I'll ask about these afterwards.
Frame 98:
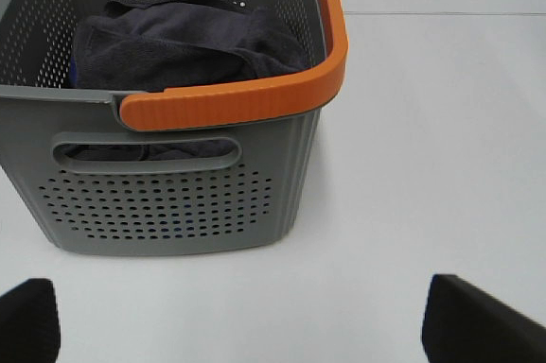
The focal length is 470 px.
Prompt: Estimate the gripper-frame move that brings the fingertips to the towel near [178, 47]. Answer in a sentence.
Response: Using the gripper's own axes, the move from the fingertips to the towel near [178, 47] is 1.9 inches left, 1.7 inches up and 12.3 inches forward.

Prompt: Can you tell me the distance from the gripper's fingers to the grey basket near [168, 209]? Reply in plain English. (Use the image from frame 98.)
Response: Distance from the fingertips to the grey basket near [168, 209]: 9.3 inches.

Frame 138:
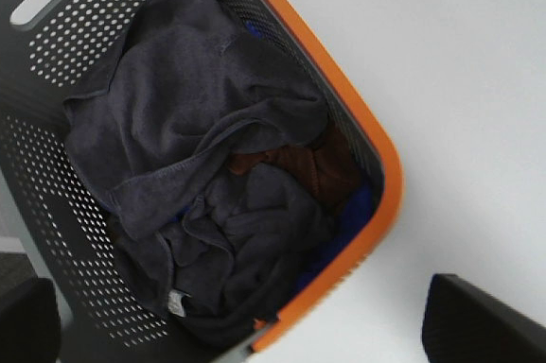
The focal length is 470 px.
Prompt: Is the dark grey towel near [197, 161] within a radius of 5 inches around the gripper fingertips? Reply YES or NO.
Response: NO.

